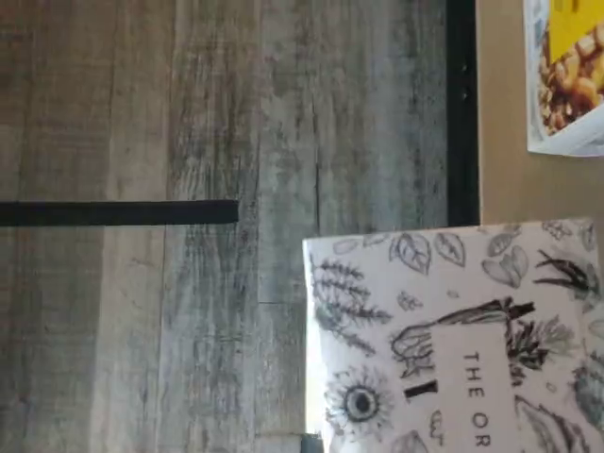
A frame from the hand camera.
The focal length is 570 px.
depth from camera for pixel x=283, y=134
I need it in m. 0.461 m
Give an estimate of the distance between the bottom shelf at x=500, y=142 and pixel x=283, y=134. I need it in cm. 16.8 cm
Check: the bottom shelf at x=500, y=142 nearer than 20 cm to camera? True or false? false
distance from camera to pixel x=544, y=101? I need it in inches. 14.4 in
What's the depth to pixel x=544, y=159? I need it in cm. 39.1 cm
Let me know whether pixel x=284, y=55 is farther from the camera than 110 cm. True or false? false
